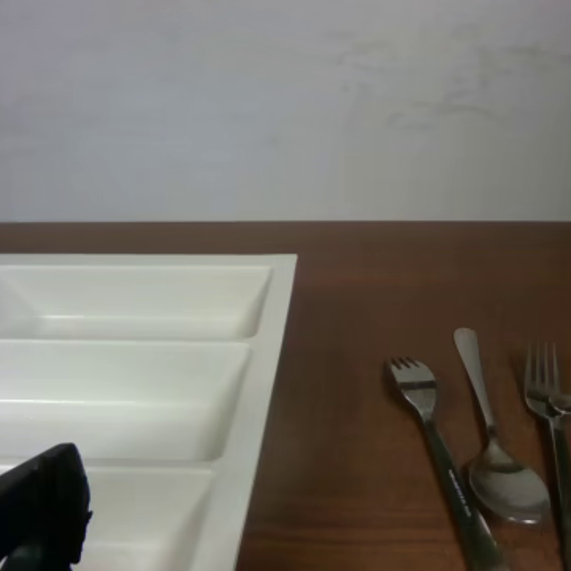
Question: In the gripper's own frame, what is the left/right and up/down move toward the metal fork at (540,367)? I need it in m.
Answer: To line the gripper up with the metal fork at (540,367) in its own frame, it should move 0.154 m right and 0.147 m down.

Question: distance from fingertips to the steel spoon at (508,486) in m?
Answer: My estimate: 0.217 m.

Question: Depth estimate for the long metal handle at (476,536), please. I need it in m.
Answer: I'd say 0.266 m.

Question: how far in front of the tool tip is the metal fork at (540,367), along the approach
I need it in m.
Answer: Looks like 0.255 m.

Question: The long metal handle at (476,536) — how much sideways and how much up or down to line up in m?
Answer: 0.074 m right and 0.159 m down in the end effector's frame.

